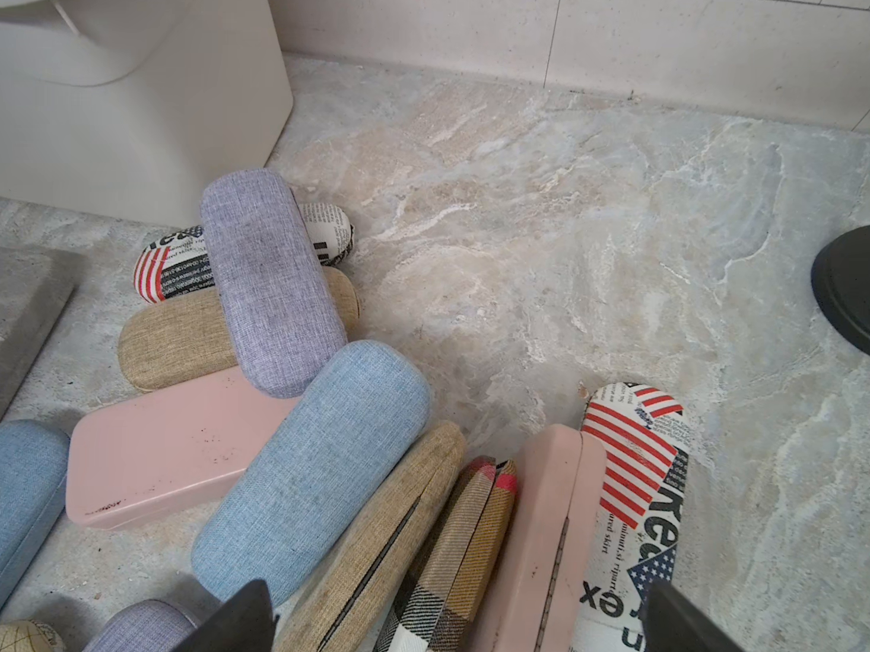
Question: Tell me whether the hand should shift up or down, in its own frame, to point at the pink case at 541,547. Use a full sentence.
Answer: In gripper coordinates, the vertical direction toward the pink case at 541,547 is down.

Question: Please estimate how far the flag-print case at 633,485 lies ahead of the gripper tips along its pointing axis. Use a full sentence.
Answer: Looking down the gripper's axis, the fingertips are behind the flag-print case at 633,485 by 0.111 meters.

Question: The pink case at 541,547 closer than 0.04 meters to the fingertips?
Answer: No.

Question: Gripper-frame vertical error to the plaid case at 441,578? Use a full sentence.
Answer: The TCP, moving up or down in the gripper frame to center on the plaid case at 441,578, needs to go 0.075 meters down.

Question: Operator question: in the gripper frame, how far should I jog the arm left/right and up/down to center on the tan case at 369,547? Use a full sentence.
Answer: In the tool frame, pointing the fingers straight at the tan case at 369,547 calls for a shift of 0.040 meters left and 0.068 meters down.

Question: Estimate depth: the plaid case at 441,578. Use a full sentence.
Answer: The depth at the plaid case at 441,578 is 0.185 meters.

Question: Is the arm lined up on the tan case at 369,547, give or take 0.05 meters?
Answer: No.

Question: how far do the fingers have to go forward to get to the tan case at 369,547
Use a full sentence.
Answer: Counting only the direction the gripper points, the tan case at 369,547 is ahead of the jaw tips by 0.073 meters.

